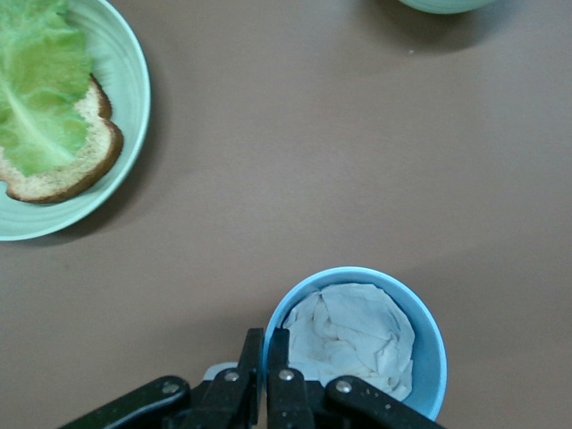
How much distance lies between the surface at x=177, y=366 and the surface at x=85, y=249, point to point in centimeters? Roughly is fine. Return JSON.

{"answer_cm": 11}

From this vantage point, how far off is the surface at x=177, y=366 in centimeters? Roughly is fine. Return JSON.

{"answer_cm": 25}

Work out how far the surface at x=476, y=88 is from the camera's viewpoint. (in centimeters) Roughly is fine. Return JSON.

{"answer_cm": 26}

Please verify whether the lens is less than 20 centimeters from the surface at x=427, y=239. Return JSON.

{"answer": false}

